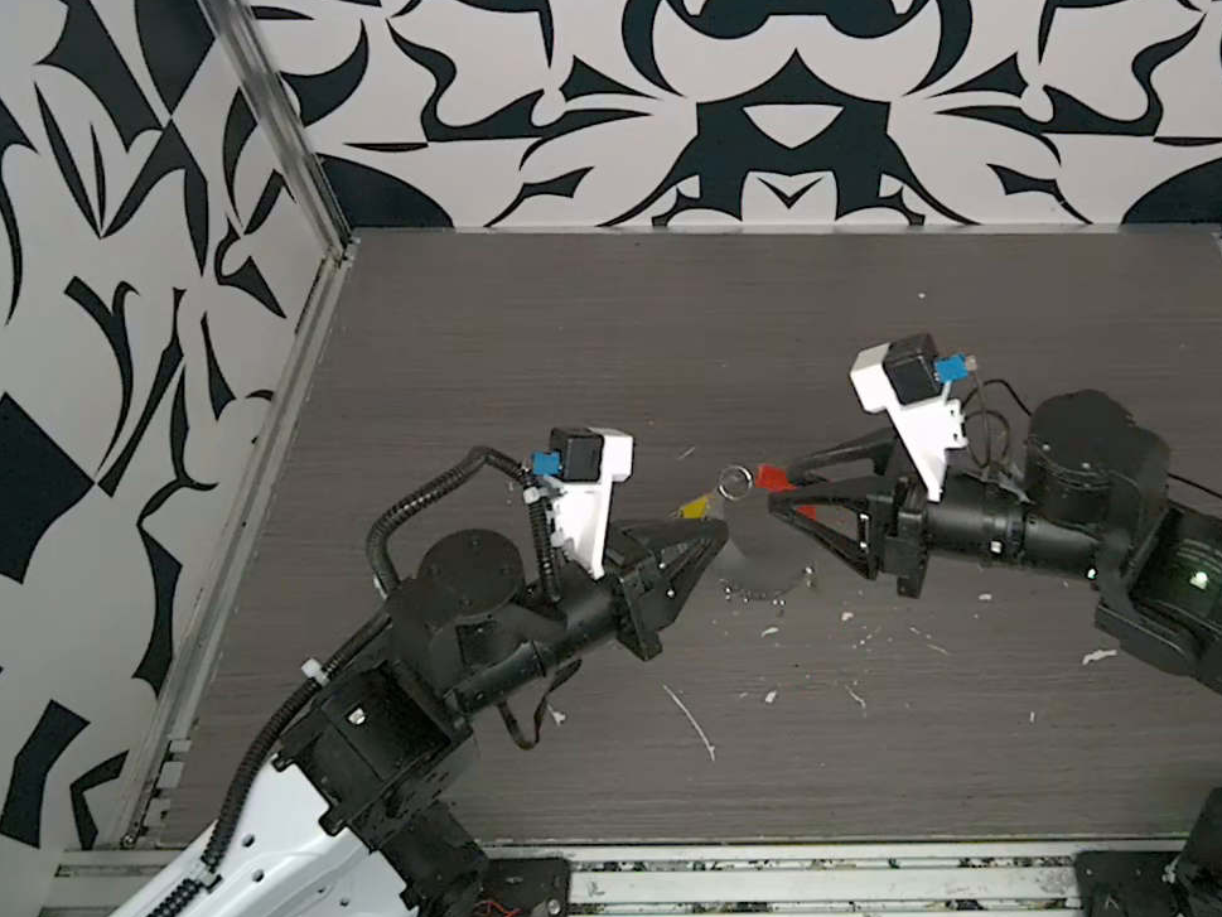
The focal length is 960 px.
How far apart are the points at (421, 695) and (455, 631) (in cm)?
7.9
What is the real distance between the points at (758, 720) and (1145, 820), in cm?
33.3
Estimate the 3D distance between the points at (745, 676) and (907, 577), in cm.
37.5
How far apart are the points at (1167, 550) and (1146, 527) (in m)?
0.023
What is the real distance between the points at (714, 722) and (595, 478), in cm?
35.7
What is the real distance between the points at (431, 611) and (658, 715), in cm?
41.0
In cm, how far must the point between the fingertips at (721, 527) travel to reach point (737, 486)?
3.1
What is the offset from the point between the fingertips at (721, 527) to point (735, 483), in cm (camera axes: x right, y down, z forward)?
1.0, -3.1, 0.1
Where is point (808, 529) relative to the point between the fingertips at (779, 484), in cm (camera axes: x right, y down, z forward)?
1.7, 2.4, -2.3
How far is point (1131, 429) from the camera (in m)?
0.494
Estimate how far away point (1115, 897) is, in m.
0.750
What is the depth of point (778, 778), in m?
0.818
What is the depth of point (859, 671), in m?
0.879
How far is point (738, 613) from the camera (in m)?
0.917
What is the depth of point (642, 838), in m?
0.789
